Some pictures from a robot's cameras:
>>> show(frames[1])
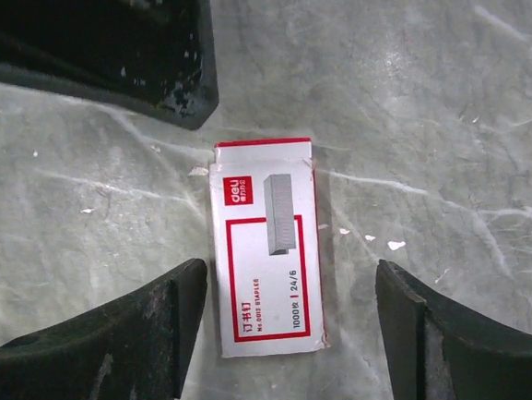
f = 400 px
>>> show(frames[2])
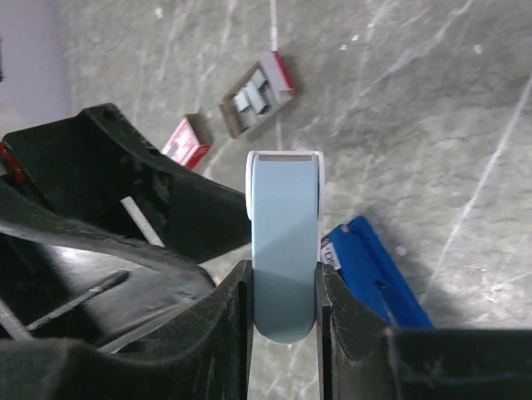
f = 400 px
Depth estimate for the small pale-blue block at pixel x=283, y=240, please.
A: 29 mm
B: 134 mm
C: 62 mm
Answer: B
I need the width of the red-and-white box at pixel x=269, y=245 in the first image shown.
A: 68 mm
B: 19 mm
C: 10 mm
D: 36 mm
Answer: D
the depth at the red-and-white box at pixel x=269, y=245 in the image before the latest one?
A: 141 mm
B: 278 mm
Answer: A
